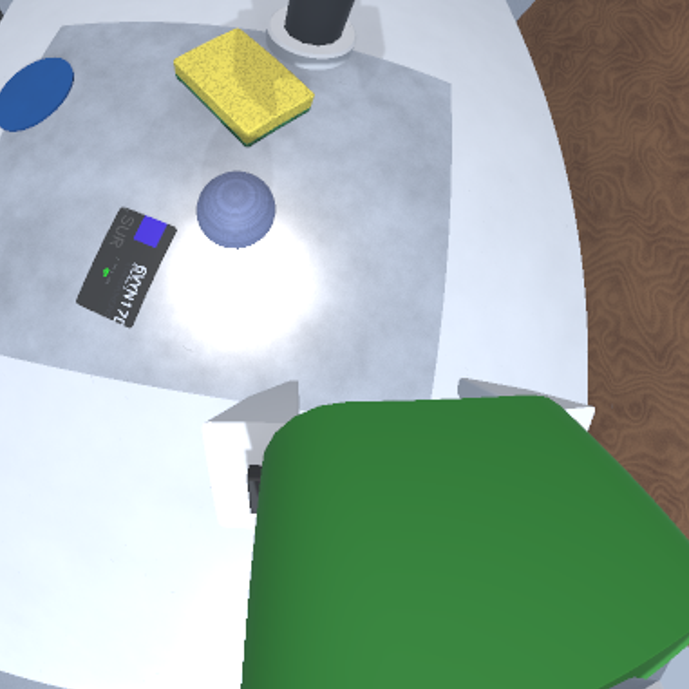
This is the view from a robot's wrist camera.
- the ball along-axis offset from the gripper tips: 123 mm
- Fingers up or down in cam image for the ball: up
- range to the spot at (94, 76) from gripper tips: 381 mm
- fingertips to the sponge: left: 76 mm / up: 170 mm / forward: 200 mm
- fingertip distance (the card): 225 mm
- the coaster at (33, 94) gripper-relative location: left: 291 mm / up: 204 mm / forward: 203 mm
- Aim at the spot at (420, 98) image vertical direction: up
